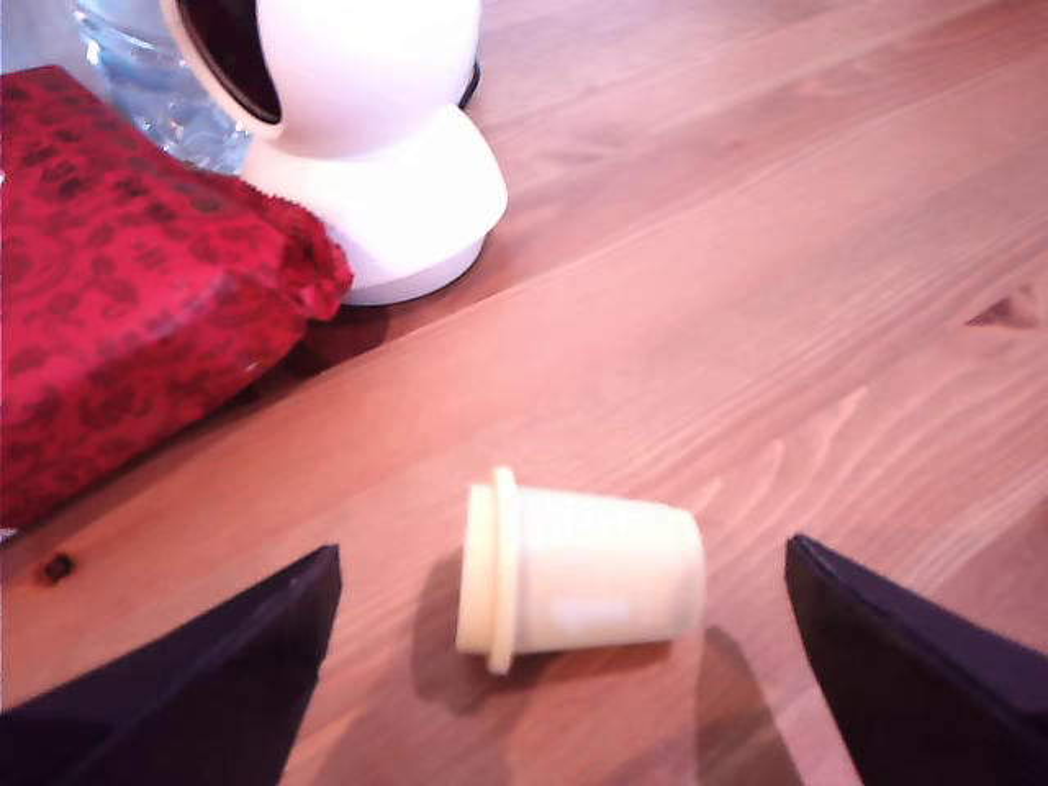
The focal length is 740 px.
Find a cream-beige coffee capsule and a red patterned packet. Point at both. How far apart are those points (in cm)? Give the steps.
Cream-beige coffee capsule: pixel (578, 572), depth ≈ 12.8 cm
Red patterned packet: pixel (131, 279), depth ≈ 16.8 cm
Offset across the image ≈ 11.4 cm
Depth offset = 16.8 - 12.8 = 4.0 cm
Straight-line distance = sqrt(offset across the image^2 + depth offset^2) = sqrt(11.4^2 + 4.0^2) = 12.1 cm
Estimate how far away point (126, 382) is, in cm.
16.5
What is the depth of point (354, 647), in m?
0.151
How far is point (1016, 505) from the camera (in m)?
0.165
